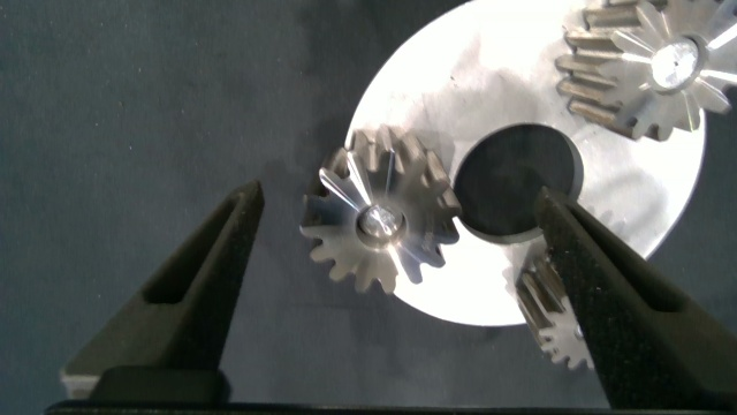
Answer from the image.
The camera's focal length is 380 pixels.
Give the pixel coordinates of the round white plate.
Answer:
(462, 69)
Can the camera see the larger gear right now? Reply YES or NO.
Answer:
YES
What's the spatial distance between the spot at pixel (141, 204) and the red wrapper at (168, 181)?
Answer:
I don't see any red wrapper in this image.
